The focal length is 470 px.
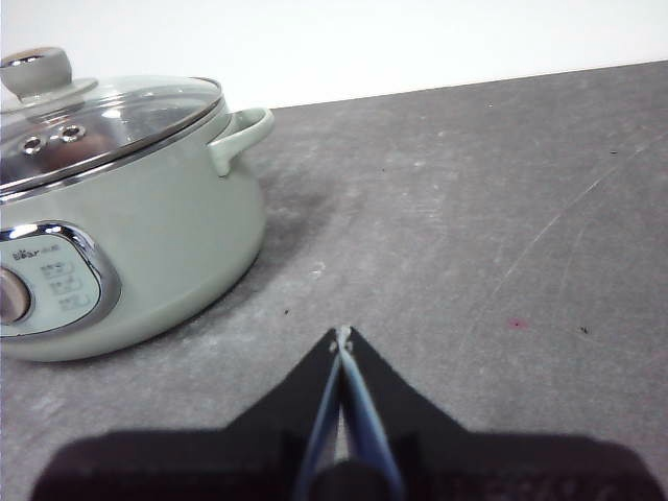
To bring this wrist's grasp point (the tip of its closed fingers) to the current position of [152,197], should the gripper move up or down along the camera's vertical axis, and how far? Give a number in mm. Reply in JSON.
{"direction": "up", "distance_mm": 58}

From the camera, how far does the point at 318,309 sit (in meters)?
0.344

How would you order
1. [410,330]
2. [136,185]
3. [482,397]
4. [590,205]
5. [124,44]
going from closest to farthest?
[482,397] → [136,185] → [410,330] → [590,205] → [124,44]

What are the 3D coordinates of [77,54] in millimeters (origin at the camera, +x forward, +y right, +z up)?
(866, -485, 356)

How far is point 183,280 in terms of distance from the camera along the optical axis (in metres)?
0.320

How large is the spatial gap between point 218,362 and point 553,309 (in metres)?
0.220

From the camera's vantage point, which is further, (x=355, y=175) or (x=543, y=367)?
(x=355, y=175)

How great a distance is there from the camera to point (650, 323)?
0.274 meters

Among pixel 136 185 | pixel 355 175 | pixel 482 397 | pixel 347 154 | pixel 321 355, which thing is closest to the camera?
pixel 321 355

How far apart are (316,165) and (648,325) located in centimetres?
39.4

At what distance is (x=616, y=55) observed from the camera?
0.657 metres

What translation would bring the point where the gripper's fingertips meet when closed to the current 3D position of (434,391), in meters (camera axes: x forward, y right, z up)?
(0.129, 0.052, -0.054)

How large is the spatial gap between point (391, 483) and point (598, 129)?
1.729 feet

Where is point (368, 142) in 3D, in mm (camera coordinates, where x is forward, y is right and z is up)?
(604, 34, 137)

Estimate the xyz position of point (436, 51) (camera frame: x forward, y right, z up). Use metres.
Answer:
(0.714, 0.143, 0.298)

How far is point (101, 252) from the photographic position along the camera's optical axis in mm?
283

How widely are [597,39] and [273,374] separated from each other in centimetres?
64.7

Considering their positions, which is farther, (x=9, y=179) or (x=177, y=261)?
(x=177, y=261)

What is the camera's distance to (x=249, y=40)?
776 mm

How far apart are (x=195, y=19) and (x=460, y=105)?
461 millimetres

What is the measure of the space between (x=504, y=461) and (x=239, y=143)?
30.0 cm

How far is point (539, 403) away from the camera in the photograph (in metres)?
0.245

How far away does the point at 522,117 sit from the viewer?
1.868ft

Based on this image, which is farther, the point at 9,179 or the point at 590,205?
the point at 590,205

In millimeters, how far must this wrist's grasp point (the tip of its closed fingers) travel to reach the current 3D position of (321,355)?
25

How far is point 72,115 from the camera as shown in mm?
316

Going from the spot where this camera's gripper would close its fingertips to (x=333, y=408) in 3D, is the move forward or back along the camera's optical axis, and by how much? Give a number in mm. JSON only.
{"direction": "back", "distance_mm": 24}
